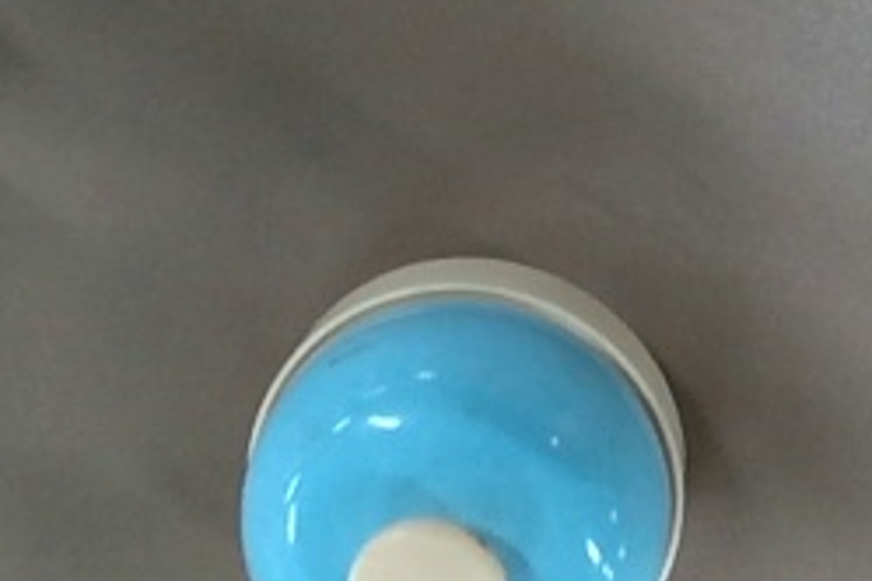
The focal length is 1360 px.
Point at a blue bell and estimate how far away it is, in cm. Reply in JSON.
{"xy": [446, 491], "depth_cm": 16.8}
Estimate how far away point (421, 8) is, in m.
0.195
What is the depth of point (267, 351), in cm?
20.4
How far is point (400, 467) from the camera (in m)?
0.169
